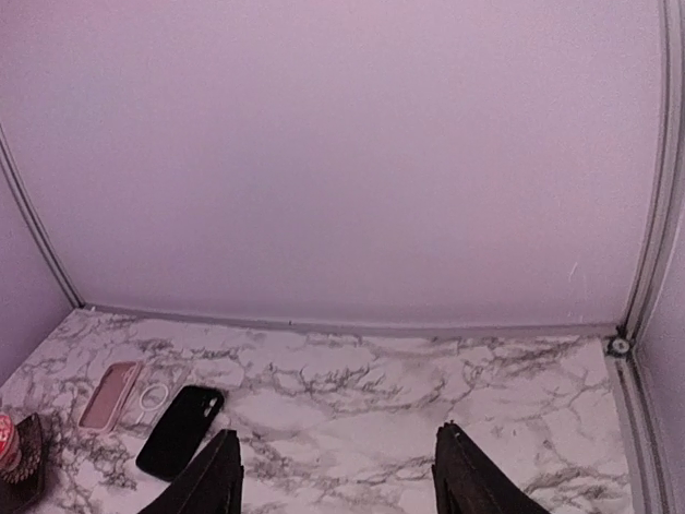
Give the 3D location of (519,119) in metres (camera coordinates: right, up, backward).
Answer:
(0.194, 0.150, -0.362)

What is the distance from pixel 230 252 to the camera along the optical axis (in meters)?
0.582

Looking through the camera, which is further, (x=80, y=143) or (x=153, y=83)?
(x=80, y=143)

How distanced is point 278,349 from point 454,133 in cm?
39.0

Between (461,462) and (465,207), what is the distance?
0.397 metres

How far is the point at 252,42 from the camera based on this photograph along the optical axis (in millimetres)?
397

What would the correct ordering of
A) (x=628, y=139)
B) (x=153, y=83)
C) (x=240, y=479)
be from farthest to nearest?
1. (x=153, y=83)
2. (x=628, y=139)
3. (x=240, y=479)

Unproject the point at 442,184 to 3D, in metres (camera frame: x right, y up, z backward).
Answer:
(0.118, 0.085, -0.429)

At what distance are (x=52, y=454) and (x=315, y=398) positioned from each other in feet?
1.453

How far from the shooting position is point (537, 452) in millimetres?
324

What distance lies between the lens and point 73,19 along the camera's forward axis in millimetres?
427

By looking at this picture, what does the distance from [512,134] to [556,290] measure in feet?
0.731

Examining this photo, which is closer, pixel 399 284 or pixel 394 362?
pixel 394 362

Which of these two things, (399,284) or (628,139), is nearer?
(628,139)

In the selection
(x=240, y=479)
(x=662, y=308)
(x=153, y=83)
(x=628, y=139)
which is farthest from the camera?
(x=153, y=83)

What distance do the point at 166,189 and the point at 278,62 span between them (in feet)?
0.930

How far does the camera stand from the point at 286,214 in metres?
0.515

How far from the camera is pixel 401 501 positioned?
1.049 feet

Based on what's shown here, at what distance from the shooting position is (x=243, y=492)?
35.4 cm

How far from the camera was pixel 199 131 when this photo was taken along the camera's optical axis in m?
0.483

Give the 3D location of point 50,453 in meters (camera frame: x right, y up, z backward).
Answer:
(-0.461, -0.312, -0.413)

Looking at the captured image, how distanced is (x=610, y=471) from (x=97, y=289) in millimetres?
1021

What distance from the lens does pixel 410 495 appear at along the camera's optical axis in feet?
1.056
